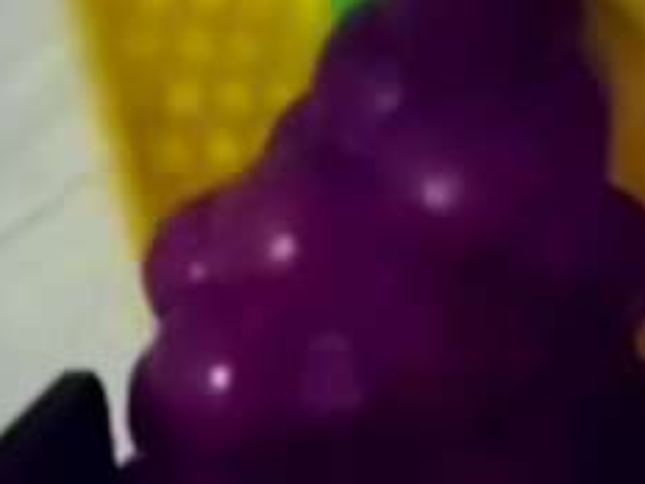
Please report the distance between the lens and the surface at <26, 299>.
38.5 cm
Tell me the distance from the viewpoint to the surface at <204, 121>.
27.7 cm
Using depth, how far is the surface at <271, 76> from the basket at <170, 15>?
4.1 cm
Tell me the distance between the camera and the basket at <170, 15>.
27.1 cm
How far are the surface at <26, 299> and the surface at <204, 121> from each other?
14.3 cm
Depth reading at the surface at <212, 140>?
27.8 cm
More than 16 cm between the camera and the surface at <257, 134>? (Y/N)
Y
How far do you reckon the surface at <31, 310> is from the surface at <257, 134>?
13.7 cm
